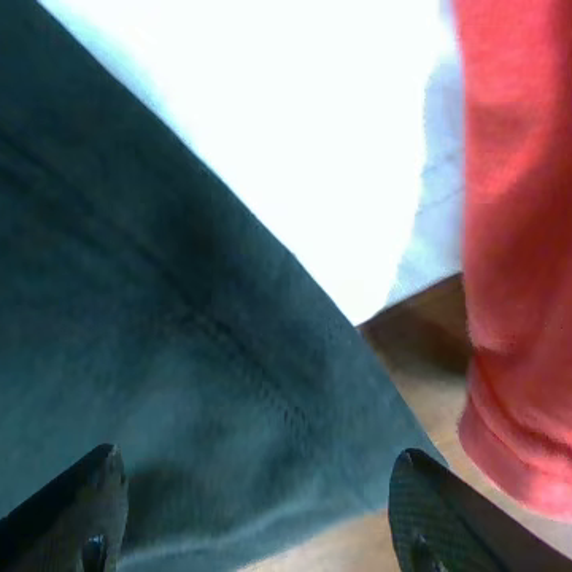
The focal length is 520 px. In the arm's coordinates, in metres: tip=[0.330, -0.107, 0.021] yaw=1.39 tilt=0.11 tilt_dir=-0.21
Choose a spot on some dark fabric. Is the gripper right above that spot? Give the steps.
Dark fabric: pixel (34, 301)
Going straight down, the gripper lands at: (257, 389)
Gap right in the image ≈ -0.048 m
Gap up in the image ≈ 0.021 m
Image right, in the arm's axes = (cos(yaw), sin(yaw)) = (cos(1.39), sin(1.39)) = (0.180, 0.984)
Image up, in the arm's axes = (-sin(yaw), cos(yaw)) = (-0.984, 0.180)
Move = gap right * image right + gap up * image up = -0.048 * (0.180, 0.984) + 0.021 * (-0.984, 0.180) = (-0.029, -0.043) m
Target = tip + move = (0.330, -0.107) + (-0.029, -0.043) = (0.301, -0.150) m
Length of the move = sqrt((-0.029)^2 + (-0.043)^2) = 0.052 m
Lined up (within 0.02 m)? 0.052 >= 0.02, so no
